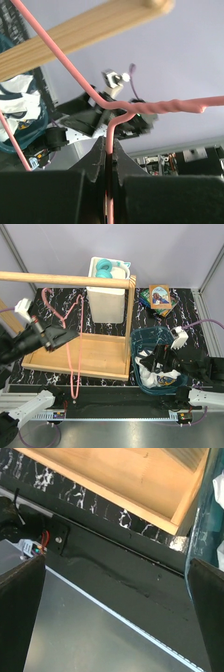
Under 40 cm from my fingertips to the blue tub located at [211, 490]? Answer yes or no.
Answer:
yes
